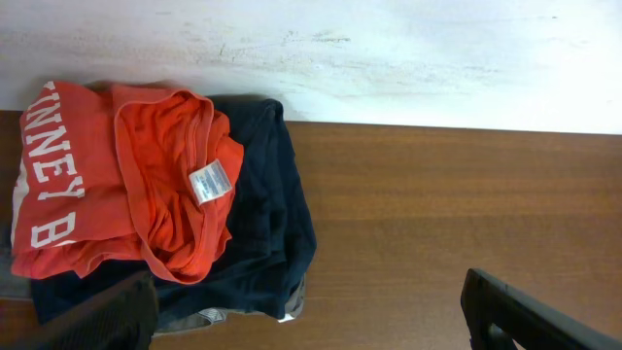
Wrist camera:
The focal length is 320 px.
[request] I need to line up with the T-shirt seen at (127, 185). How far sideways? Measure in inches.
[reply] Left by 6.7 inches.
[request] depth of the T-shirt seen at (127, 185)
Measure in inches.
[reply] ~11.4 inches.
